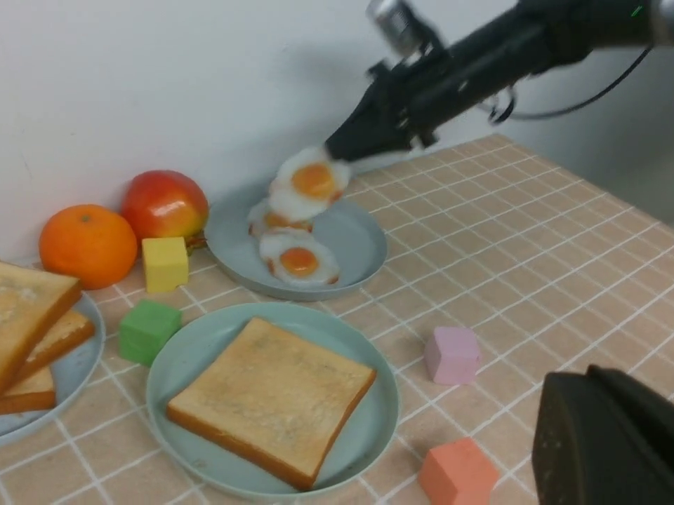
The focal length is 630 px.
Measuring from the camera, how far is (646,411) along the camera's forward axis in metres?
0.10

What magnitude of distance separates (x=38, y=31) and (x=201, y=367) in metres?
0.28

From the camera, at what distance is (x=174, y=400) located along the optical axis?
0.45 metres

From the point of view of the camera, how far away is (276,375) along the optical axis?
18.60 inches

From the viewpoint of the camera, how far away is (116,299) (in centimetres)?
56.4

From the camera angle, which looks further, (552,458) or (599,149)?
(599,149)

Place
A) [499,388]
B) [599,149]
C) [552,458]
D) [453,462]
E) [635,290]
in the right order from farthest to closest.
[599,149] → [635,290] → [499,388] → [453,462] → [552,458]

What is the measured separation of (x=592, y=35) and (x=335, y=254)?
0.32 m

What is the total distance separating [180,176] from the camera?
0.61 metres

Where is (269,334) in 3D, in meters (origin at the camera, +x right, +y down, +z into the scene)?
(-0.054, 0.066, 0.506)

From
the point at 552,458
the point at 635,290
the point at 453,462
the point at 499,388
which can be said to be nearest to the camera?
the point at 552,458

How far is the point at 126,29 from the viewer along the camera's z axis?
51.6cm

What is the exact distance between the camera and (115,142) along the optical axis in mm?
573

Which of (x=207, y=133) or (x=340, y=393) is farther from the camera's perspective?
(x=207, y=133)

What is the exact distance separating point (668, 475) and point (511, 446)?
0.45 m

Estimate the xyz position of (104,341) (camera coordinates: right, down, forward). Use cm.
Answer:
(-18.0, 6.9, 49.3)

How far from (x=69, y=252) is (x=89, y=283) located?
33 mm

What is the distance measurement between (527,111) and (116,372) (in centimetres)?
76.0

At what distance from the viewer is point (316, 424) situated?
0.44 metres

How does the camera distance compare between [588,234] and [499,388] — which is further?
[588,234]

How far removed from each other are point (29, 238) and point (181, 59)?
21.0 cm

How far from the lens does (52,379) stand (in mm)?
454

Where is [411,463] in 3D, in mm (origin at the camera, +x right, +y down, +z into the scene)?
(56, 159, 475)
